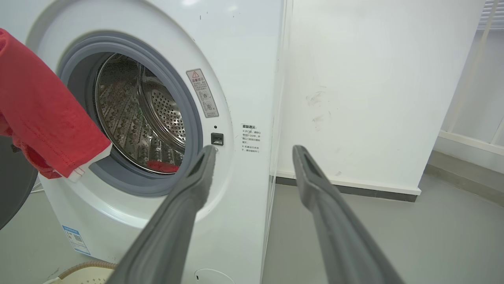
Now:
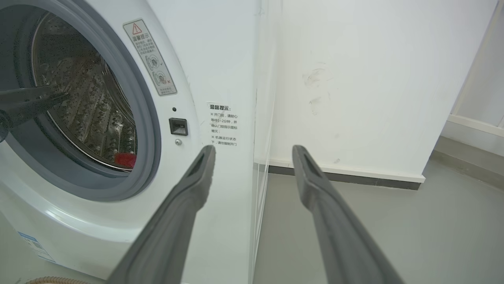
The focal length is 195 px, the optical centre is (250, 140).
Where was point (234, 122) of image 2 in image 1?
[258, 136]
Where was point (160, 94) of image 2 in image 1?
[206, 117]
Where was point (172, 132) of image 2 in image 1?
[212, 143]
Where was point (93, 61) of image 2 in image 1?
[130, 84]
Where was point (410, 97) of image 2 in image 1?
[402, 117]
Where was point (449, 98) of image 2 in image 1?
[438, 118]
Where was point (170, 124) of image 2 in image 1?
[211, 137]
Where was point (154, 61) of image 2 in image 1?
[205, 95]
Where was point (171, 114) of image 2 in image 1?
[213, 130]
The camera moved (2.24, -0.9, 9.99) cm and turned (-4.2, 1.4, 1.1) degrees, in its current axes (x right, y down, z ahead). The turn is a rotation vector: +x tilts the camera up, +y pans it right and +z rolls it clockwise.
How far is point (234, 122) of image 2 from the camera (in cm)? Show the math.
In image 1: (258, 136)
Lens distortion: small
With the camera's turn undone = (258, 136) rotated by (4.2, -1.4, -1.1) degrees = (253, 122)
Disparity in x = 253 - 234 = 19 px
Pixels from centre = 253 - 250 = 3 px
Depth = (focal length * move right - pixels from centre * move ahead) / disparity = (195 * 2.24 - 3 * 9.99) / 19 = (436.8 - 29.97) / 19 = 406.83 / 19 = 21.4 cm
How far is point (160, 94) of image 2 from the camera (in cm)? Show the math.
In image 1: (206, 117)
Lens distortion: small
With the camera's turn undone = (206, 117) rotated by (4.2, -1.4, -1.1) degrees = (200, 103)
Disparity in x = 200 - 160 = 40 px
Pixels from centre = 200 - 250 = -50 px
Depth = (focal length * move right - pixels from centre * move ahead) / disparity = (195 * 2.24 - (-50) * 9.99) / 40 = (436.8 - (-499.5)) / 40 = 936.3 / 40 = 23.4 cm
